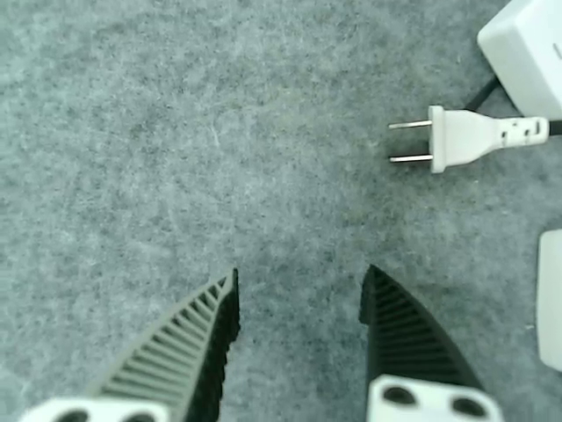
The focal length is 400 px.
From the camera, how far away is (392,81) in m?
0.160

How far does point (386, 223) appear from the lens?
0.151 metres

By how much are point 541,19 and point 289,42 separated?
89 millimetres

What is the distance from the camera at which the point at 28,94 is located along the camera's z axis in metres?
0.153

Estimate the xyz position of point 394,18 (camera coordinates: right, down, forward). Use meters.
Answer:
(0.048, -0.080, 0.165)

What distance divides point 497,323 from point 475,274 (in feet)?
0.062

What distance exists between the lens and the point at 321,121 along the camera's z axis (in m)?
0.156

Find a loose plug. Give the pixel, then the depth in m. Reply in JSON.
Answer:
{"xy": [464, 137], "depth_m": 0.141}

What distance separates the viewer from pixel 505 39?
0.451 ft

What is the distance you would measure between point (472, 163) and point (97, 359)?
0.515 ft

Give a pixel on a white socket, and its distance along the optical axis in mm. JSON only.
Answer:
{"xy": [526, 40], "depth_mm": 133}

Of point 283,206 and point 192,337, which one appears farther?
point 283,206

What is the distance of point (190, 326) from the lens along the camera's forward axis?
9.7 centimetres

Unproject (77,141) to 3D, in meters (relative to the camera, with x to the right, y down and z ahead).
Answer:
(-0.076, -0.026, 0.151)

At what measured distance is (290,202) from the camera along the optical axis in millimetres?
151

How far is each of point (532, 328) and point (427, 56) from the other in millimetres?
113

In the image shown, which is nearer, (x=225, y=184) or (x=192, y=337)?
(x=192, y=337)

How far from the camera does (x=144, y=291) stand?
0.144 meters

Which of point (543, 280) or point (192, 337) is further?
point (543, 280)
